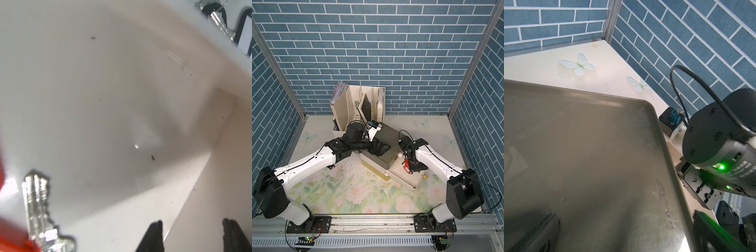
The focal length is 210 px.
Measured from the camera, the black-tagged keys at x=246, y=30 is 6.4 inches away.
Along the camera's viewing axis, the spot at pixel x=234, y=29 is 6.5 inches out.
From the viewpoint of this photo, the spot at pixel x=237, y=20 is 6.4 inches away.
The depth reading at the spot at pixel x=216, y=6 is 6.1 inches.
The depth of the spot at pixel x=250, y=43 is 6.6 inches.
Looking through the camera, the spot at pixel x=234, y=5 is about 6.2 inches away.
